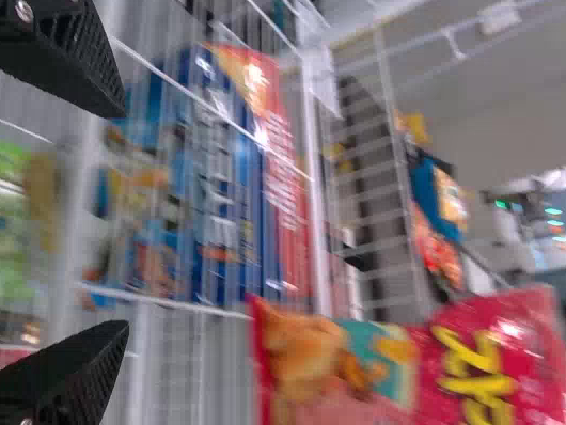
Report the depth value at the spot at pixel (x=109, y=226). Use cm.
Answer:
40.5 cm
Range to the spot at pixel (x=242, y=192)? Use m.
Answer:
0.407 m
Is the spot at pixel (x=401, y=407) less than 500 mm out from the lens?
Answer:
yep
